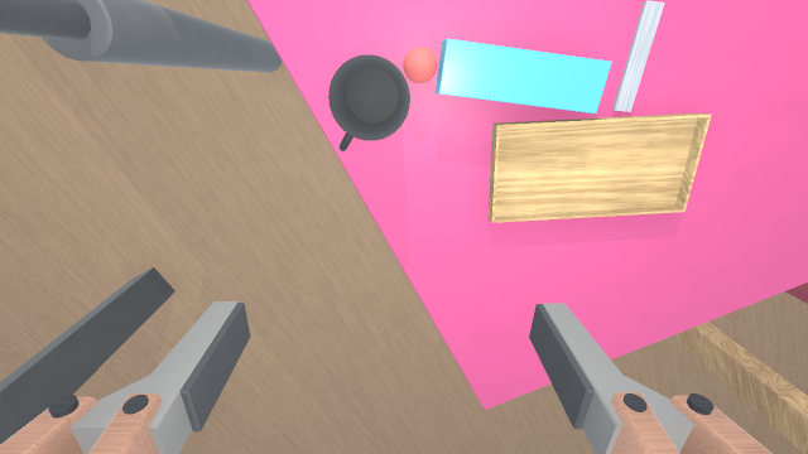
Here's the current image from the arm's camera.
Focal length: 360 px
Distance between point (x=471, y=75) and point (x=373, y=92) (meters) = 0.13
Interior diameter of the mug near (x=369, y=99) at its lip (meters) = 0.09
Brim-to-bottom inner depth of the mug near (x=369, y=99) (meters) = 0.09
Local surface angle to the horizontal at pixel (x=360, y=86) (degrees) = 0
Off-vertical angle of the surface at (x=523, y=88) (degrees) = 90
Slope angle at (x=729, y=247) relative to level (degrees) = 0
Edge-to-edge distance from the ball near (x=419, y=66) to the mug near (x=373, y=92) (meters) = 0.01
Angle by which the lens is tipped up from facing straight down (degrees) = 22
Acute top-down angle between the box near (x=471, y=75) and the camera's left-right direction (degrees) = 7
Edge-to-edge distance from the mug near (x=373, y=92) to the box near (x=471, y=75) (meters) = 0.04
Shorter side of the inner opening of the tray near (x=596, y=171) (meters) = 0.14
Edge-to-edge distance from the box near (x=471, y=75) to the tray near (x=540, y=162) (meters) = 0.01
